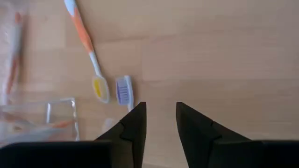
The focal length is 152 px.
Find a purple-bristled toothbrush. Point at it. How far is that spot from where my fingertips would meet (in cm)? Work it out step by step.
Where the fingertips would meet: at (163, 108), depth: about 10.9 cm
Purple-bristled toothbrush: at (124, 89), depth: about 17.4 cm
Ahead = object depth - fingertip depth = 17.4 - 10.9 = 6.5 cm
Right of the fingertips: about -3.8 cm
Down from the fingertips: about -1.0 cm
Distance = sqrt(ahead^2 + right^2 + down^2) = sqrt(6.5^2 + (-3.8)^2 + (-1.0)^2) = 7.6 cm
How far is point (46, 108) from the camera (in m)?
0.214
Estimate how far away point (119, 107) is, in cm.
17.9
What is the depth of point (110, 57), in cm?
18.1
